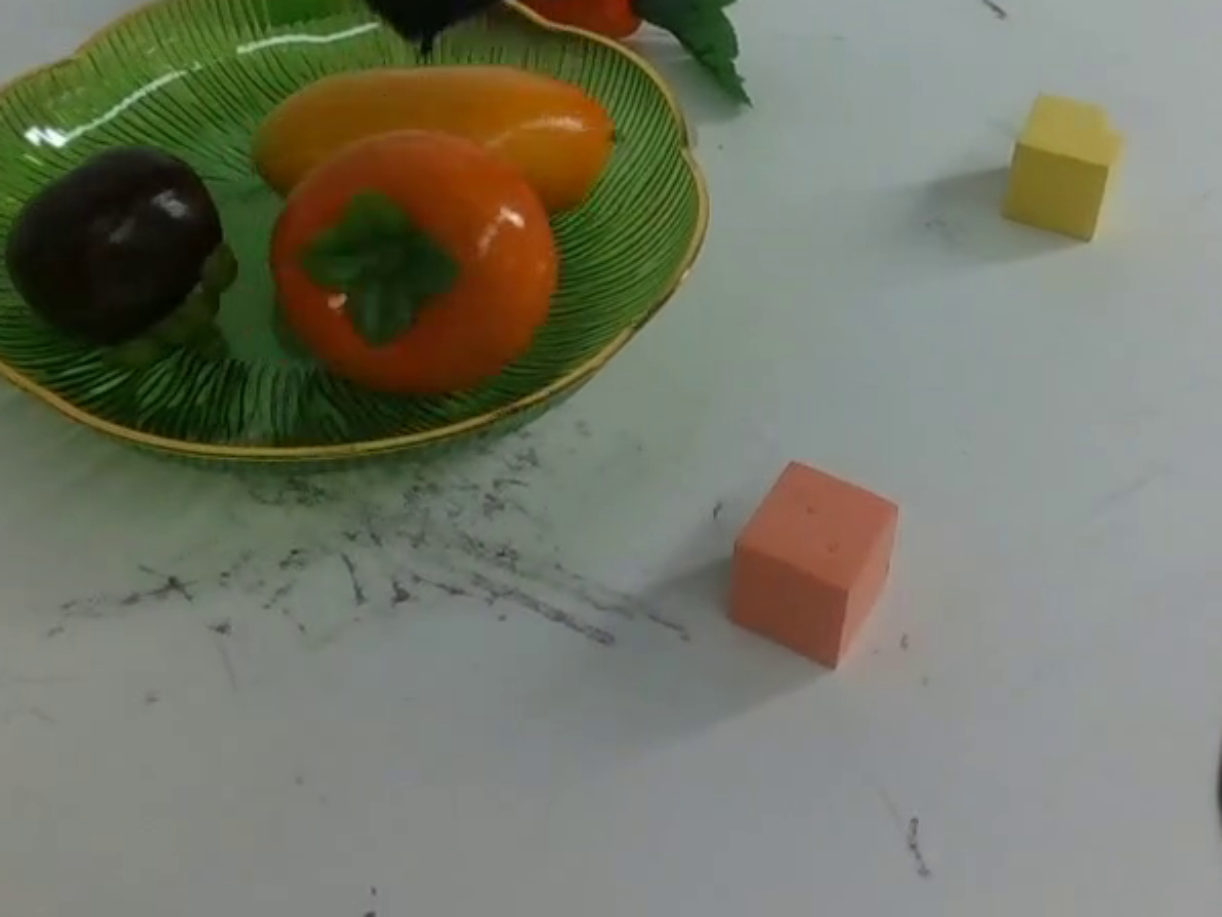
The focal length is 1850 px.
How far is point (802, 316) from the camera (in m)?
0.64
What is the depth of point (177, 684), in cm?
50.8
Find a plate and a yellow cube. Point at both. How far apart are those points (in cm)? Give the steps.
Plate: at (179, 78), depth: about 68.2 cm
Yellow cube: at (1071, 144), depth: about 65.7 cm
Difference in the image plane: about 32.4 cm
Depth difference = 68.2 - 65.7 = 2.5 cm
Straight-line distance = sqrt(difference in the image plane^2 + depth difference^2) = sqrt(32.4^2 + 2.5^2) = 32.5 cm
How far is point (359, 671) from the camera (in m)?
0.52
